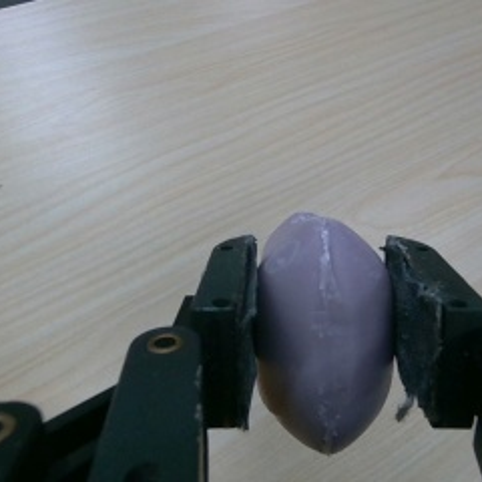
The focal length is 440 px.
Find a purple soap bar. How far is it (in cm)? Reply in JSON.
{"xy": [324, 286], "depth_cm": 8.3}
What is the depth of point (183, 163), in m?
0.29
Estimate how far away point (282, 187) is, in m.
0.28
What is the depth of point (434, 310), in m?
0.07
